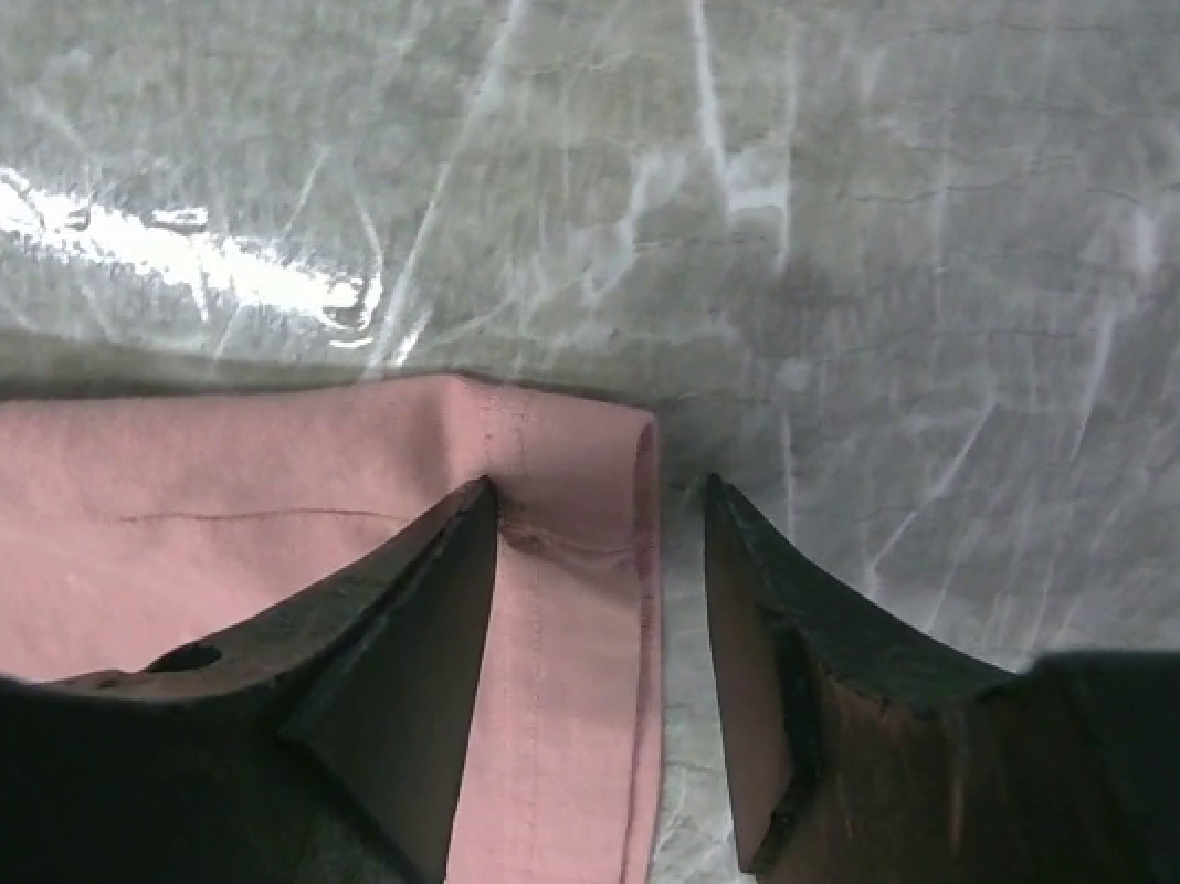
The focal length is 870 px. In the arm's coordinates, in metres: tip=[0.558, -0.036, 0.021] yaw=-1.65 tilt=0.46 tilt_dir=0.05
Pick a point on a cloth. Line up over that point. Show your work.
Cloth: at (82, 538)
Going straight down, the gripper lands at: (596, 498)
Gap right in the image ≈ -0.093 m
Gap up in the image ≈ -0.008 m
Image right, in the arm's axes = (cos(yaw), sin(yaw)) = (cos(-1.65), sin(-1.65)) = (-0.079, -0.997)
Image up, in the arm's axes = (-sin(yaw), cos(yaw)) = (0.997, -0.079)
Move = gap right × image right + gap up × image up = -0.093 × (-0.079, -0.997) + (-0.008) × (0.997, -0.079) = (-0.001, 0.093) m
Target = tip + move = (0.558, -0.036) + (-0.001, 0.093) = (0.557, 0.057) m
Length of the move = √((-0.001)² + 0.093²) = 0.093 m
Lined up before moving (within 0.02 m)? 0.093 ≥ 0.02, so no
